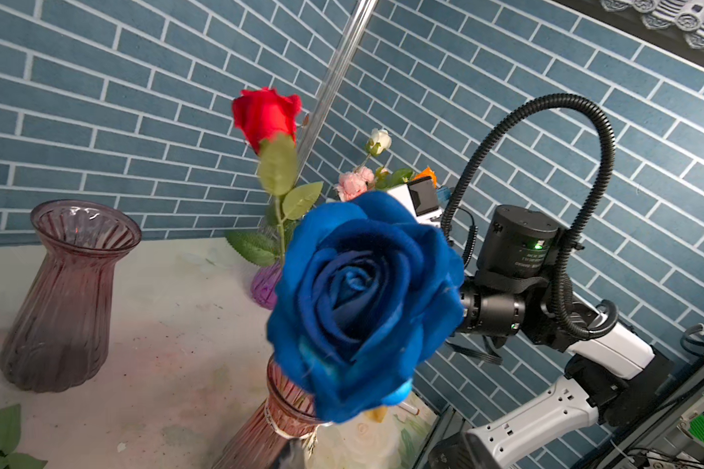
Input: Along the gripper's forward direction, how far do the fingertips have left to the red vase at x=284, y=419? (in centimetres) Just the number.
Output: 18.4
Input: For alignment with the red vase at x=284, y=419, would you move the gripper left or right?
Output: left
